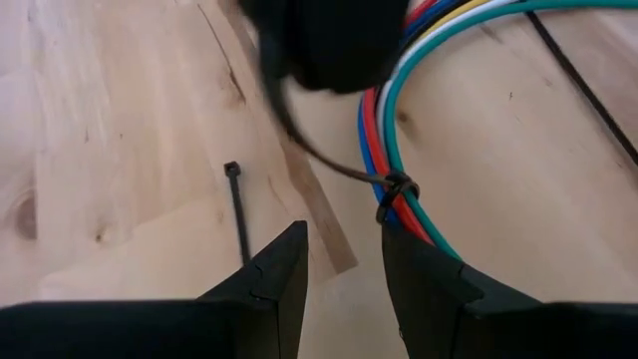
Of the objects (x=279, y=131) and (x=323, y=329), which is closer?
(x=323, y=329)

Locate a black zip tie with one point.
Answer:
(396,189)

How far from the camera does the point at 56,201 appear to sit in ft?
0.53

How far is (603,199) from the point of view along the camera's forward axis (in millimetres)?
131

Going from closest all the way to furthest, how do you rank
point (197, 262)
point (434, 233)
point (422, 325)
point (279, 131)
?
point (422, 325) < point (434, 233) < point (197, 262) < point (279, 131)

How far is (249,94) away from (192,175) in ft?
0.17

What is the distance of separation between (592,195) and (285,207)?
0.13m

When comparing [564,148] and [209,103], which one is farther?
[209,103]

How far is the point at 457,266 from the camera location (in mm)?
73

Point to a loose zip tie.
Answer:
(237, 210)

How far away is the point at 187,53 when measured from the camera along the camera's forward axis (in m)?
0.19

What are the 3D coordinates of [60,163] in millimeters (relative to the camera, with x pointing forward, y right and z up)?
(170, -140, 11)

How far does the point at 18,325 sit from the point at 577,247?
161 millimetres

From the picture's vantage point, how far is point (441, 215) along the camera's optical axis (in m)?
0.14

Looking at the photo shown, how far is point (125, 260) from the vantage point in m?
0.14

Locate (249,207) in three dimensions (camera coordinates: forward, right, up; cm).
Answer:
(14.7, -3.3, -1.1)

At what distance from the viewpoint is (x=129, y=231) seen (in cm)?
14.9

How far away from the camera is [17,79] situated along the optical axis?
20.2 cm

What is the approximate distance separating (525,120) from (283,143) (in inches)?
4.53
